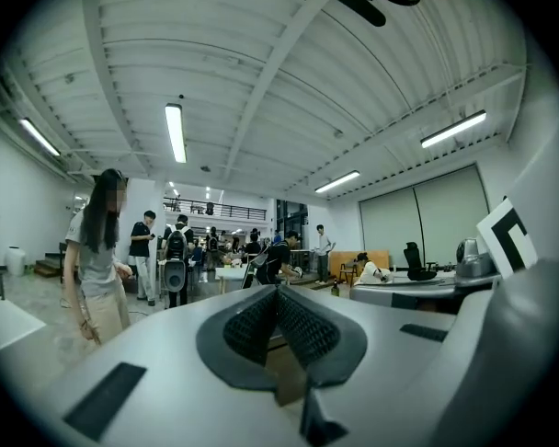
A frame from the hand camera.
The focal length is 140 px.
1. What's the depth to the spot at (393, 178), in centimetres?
336.0
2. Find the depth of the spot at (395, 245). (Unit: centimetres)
355.2
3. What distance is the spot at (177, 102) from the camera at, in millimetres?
1253
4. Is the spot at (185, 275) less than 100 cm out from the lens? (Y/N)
N.
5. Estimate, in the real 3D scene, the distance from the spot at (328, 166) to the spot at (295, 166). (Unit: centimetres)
77.7
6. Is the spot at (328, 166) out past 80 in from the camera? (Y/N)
Y.
